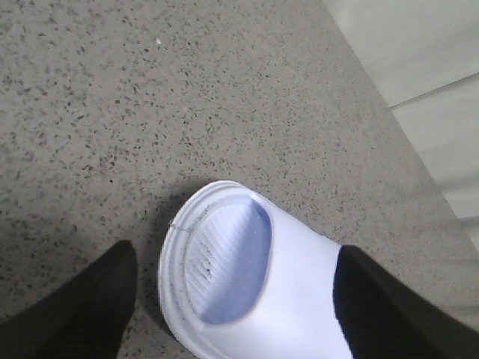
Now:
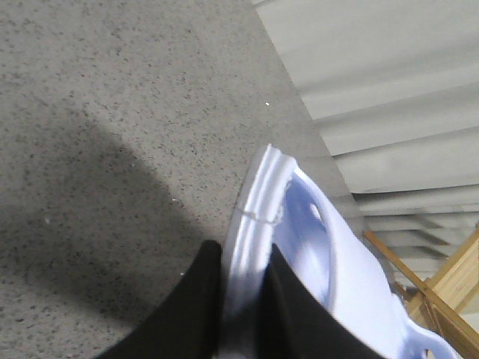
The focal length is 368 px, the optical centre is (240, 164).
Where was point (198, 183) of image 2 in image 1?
hidden
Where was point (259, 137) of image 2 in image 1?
[408, 245]
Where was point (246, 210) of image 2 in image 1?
moved
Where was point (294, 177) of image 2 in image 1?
moved
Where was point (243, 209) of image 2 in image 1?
moved
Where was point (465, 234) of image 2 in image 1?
out of view
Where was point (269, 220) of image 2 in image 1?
moved
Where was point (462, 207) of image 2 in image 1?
out of view
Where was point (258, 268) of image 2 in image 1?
moved
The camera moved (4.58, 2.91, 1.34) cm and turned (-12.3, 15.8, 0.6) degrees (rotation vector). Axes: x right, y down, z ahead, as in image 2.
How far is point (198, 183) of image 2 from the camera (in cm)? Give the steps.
Same point in image 1: hidden, so can't triangulate
Depth ≈ 34.0 cm
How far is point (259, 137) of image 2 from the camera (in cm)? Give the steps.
Same point in image 1: (408, 245)
Lens distortion: small
Without the rotation = (408, 245) rotated by (12.3, -15.8, -0.6) degrees = (294, 160)
Disparity in x = 294 − 259 = 35 px
Pixels from centre = 294 − 240 = 54 px
Depth = (focal length × move right − pixels from centre × move ahead) / disparity = (368 × 4.58 − 54 × 1.34) / 35 = (1685.44 − 72.36) / 35 = 1613.08 / 35 = 46.1 cm
